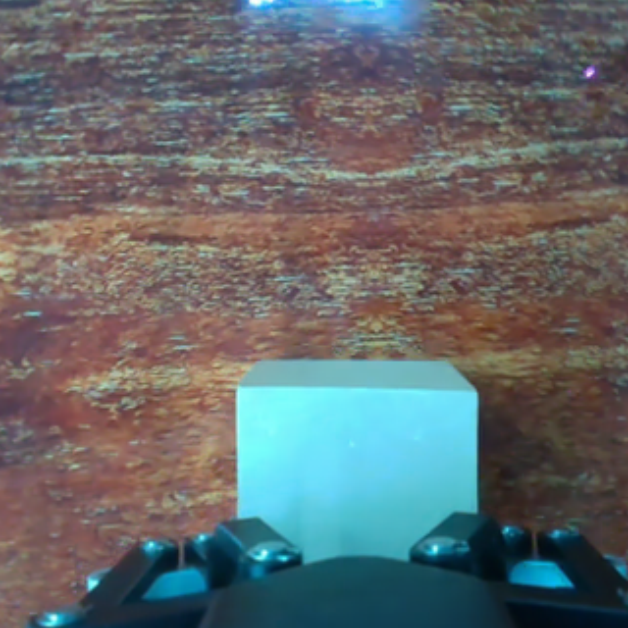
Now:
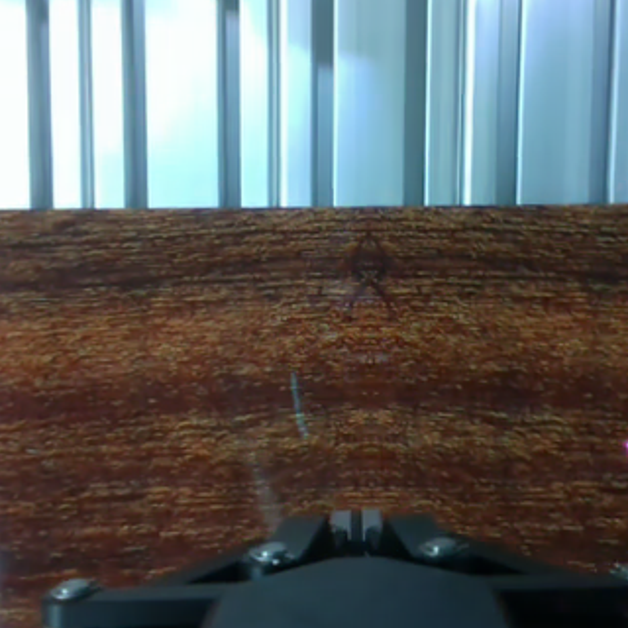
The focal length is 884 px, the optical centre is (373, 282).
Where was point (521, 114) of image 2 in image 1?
out of view
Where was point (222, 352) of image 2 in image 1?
out of view
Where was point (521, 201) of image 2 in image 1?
out of view
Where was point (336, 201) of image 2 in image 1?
out of view
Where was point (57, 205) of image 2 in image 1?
out of view
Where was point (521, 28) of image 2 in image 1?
out of view
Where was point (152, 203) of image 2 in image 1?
out of view
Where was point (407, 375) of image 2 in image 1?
out of view
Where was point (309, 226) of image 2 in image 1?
out of view
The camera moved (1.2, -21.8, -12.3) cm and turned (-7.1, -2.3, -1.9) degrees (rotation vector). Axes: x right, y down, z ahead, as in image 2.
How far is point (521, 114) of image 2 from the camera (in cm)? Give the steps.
In image 1: out of view, so can't triangulate
Depth by eye ≈ 38.0 cm
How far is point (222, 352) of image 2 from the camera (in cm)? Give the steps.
In image 1: out of view, so can't triangulate
Depth by eye ≈ 38.5 cm
